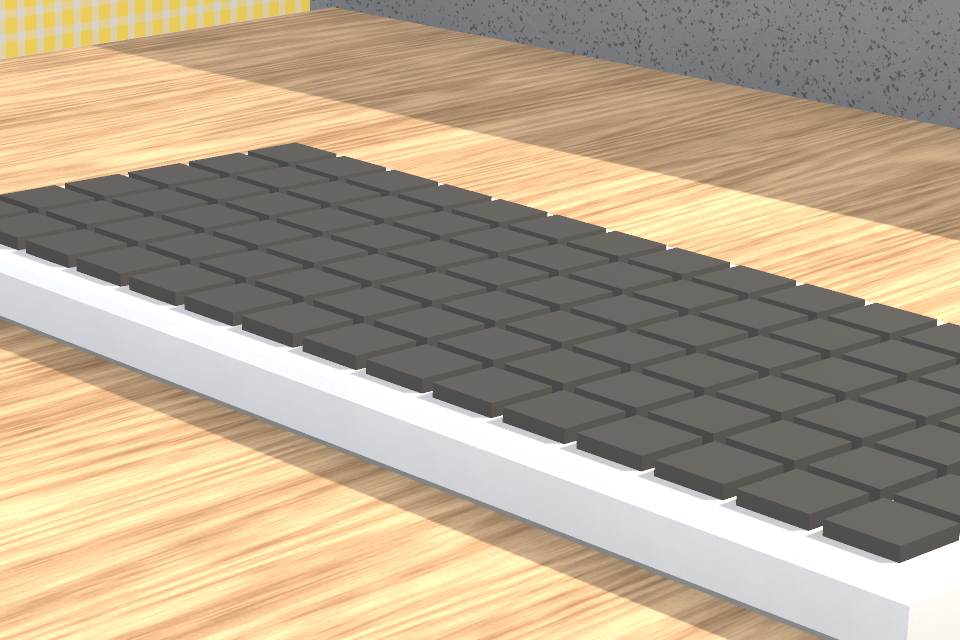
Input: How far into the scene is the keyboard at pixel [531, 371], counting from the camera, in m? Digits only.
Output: 0.528
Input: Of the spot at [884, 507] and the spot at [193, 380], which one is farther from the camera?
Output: spot at [193, 380]
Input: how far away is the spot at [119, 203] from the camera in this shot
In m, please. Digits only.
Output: 0.647
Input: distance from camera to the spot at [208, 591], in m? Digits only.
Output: 0.462
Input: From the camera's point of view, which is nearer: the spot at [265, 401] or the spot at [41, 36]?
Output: spot at [265, 401]
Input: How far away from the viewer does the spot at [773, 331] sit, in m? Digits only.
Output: 0.558
